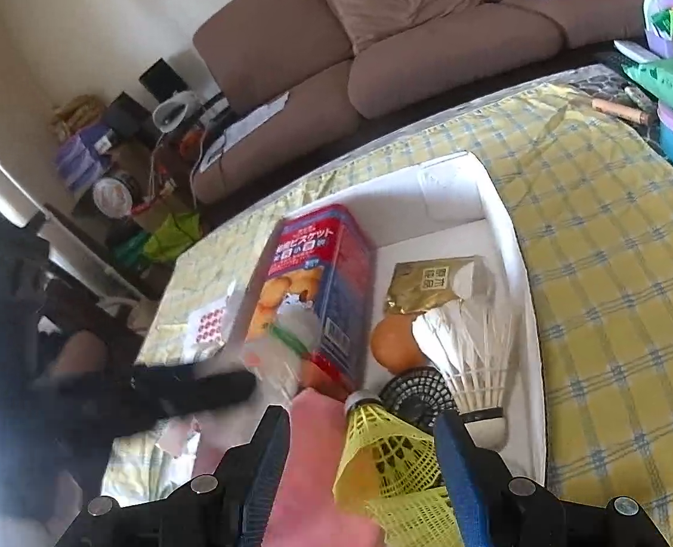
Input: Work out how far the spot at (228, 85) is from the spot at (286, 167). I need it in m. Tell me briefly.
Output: About 0.76 meters.
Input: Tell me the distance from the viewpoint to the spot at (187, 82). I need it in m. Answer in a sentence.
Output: It's roughly 1.58 meters from the lens.
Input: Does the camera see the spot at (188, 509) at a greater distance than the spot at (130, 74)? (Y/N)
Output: N
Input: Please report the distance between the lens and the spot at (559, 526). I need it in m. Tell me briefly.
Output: Roughly 0.05 meters from the viewpoint.
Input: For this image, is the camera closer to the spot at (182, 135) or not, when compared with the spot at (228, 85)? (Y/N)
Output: Y
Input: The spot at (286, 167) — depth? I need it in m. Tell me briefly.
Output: Depth: 1.07 meters.
